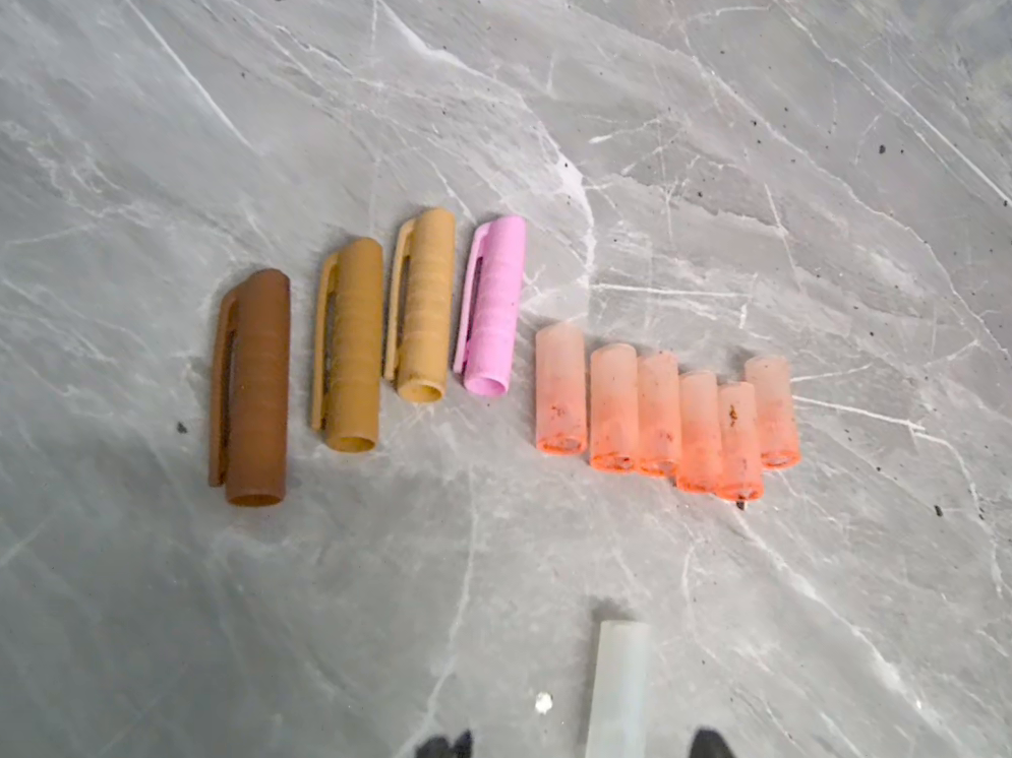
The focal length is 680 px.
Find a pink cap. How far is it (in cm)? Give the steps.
Pixel: (485, 340)
Opposite edges: (479, 395), (500, 217)
Span in pixels = √((500 − 479)² + (395 − 217)²) = 179 px
Actual span ≈ 5.6 cm
Distance from the camera = focal length × actual span / span in pixels = 680 × 5.6 / 179 = 21.3 cm
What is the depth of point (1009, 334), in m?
0.345
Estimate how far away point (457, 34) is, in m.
0.256
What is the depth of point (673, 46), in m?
0.313
